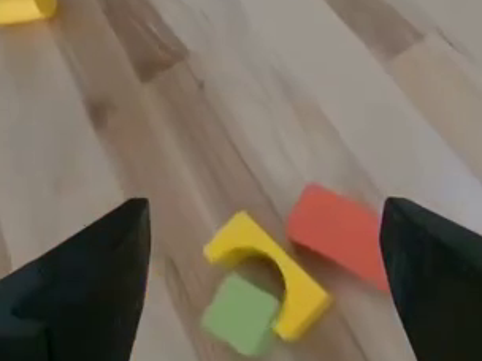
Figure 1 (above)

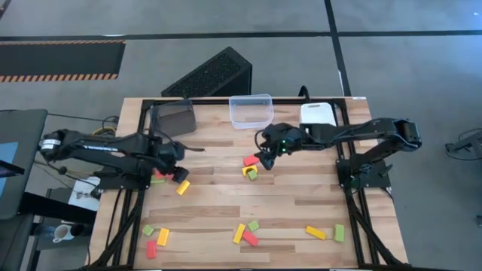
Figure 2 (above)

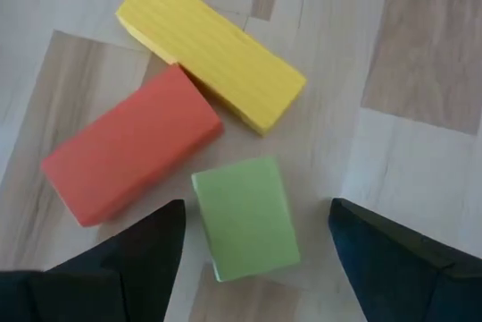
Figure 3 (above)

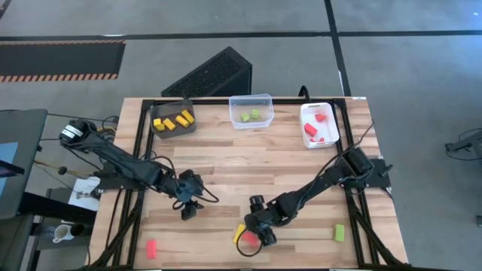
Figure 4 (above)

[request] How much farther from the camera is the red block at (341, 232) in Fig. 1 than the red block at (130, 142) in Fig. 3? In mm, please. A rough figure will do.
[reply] 149 millimeters.
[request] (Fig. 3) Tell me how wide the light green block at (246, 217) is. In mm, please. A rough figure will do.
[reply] 28 millimeters.
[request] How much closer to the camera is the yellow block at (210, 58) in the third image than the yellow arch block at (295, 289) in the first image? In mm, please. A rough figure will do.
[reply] 142 millimeters.
